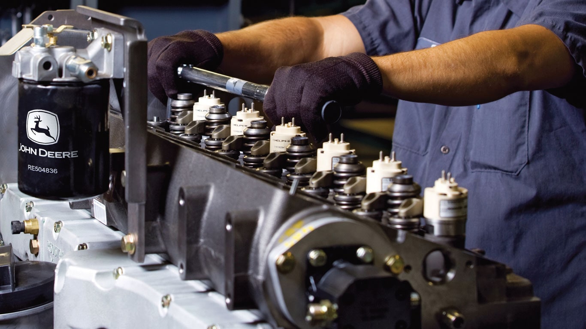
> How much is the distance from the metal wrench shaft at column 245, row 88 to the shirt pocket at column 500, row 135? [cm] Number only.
47
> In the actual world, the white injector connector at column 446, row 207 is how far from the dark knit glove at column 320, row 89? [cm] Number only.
30
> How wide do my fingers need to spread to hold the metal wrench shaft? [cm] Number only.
2
